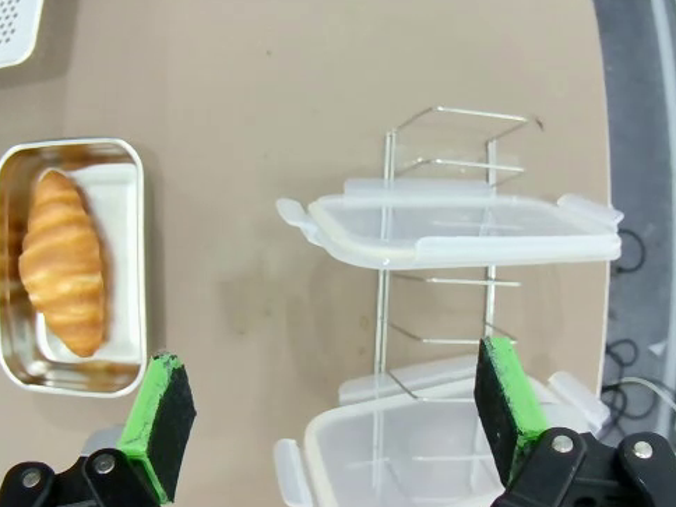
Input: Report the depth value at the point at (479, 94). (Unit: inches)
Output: Roughly 16.1 inches.
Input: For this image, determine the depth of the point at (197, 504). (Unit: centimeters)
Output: Roughly 38.4 centimeters.
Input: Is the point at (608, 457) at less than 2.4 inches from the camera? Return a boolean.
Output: False
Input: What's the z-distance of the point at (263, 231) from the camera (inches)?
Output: Roughly 15.5 inches.
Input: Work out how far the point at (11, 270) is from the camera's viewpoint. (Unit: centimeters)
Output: Roughly 36.0 centimeters.
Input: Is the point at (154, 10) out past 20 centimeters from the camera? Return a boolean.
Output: True
